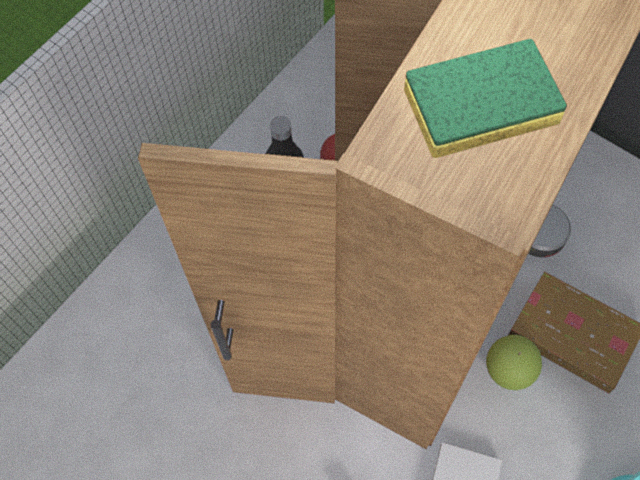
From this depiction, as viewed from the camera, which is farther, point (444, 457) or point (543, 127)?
point (444, 457)

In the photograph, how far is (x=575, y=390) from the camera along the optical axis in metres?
1.266

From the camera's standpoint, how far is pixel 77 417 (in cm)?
126.1

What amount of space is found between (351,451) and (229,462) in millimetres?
176

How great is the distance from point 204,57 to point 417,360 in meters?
0.738

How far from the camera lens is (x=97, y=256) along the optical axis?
1517 millimetres

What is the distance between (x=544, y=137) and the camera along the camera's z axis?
65.6 cm

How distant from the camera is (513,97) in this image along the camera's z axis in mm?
643

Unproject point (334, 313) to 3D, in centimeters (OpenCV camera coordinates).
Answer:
(1.6, 7.9, 91.4)

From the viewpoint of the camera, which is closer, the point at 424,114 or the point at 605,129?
the point at 424,114

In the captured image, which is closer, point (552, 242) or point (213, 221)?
point (213, 221)

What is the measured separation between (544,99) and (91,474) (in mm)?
884

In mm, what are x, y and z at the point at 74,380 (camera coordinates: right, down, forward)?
(-369, 211, 1285)

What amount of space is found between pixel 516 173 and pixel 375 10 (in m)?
0.350

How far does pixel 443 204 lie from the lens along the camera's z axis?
63.2 centimetres

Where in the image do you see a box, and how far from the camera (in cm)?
(578, 332), 127.1 cm

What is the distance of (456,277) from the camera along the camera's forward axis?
697mm

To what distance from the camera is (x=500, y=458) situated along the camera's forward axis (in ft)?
4.022
